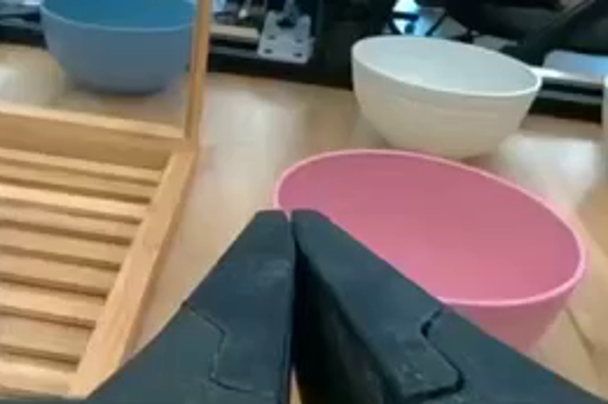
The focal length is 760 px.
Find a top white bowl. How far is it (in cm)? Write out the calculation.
Pixel: (443, 92)
Opposite edges: (354, 80), (524, 114)
Size in pixels = √((524 - 354)² + (114 - 80)²) = 173 px
True size ≈ 12.9 cm
Distance = focal length × true size / size in pixels = 760 × 12.9 / 173 = 56.7 cm
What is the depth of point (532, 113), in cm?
74.5
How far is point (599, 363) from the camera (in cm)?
38.7
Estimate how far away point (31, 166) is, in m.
0.526
